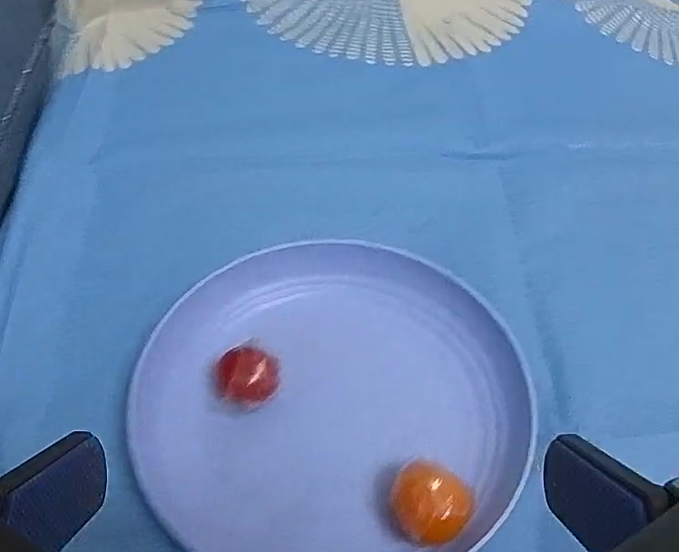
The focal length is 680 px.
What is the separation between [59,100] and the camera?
497 millimetres

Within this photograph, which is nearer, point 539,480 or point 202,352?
point 539,480

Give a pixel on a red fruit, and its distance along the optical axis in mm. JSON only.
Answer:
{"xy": [247, 372], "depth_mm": 332}

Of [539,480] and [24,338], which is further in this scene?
[24,338]

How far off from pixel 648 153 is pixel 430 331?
24.5 cm

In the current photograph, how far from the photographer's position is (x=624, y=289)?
395 mm

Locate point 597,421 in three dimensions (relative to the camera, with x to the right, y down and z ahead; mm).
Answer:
(138, 78, 337)

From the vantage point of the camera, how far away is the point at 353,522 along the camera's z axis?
30.4cm

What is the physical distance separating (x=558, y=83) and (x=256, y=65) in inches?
9.72

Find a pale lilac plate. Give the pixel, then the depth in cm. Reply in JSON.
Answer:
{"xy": [312, 268], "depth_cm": 38.2}

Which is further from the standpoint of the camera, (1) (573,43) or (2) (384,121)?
(1) (573,43)

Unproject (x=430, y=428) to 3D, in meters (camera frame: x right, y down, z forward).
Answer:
(0.046, 0.077, 0.334)

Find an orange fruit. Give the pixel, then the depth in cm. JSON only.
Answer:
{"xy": [432, 504], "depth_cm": 28.7}

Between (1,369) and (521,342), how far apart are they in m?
0.297

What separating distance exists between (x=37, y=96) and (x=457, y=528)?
1.452 ft

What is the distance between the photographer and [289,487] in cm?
31.6

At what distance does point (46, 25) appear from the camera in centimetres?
51.1

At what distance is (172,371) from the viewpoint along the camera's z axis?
342 millimetres

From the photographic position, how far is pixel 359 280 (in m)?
0.381

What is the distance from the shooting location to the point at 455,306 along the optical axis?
364mm
